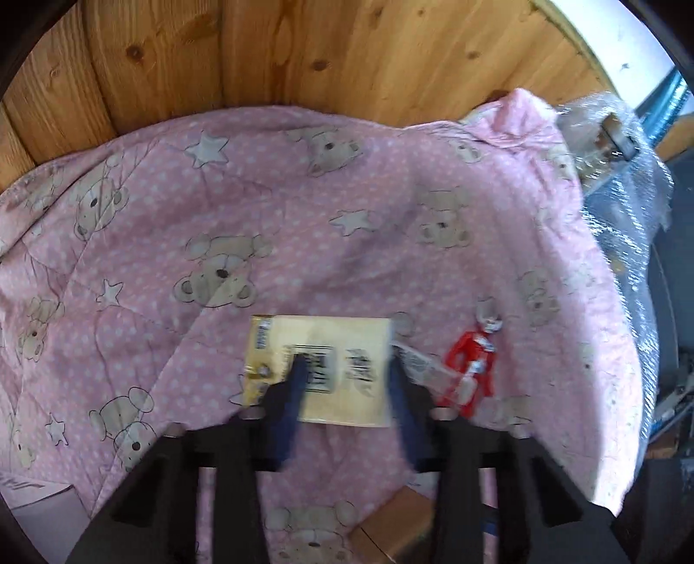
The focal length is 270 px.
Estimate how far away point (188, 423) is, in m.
0.12
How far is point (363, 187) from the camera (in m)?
0.19
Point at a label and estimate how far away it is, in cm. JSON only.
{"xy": [416, 360], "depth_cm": 15.8}
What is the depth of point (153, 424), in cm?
11.5
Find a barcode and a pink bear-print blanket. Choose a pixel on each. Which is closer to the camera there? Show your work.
Barcode: pixel (263, 335), depth: about 13.2 cm
Pink bear-print blanket: pixel (303, 216), depth: about 17.3 cm
Compare the depths: 13.2 < 17.3
Closer to the camera: barcode
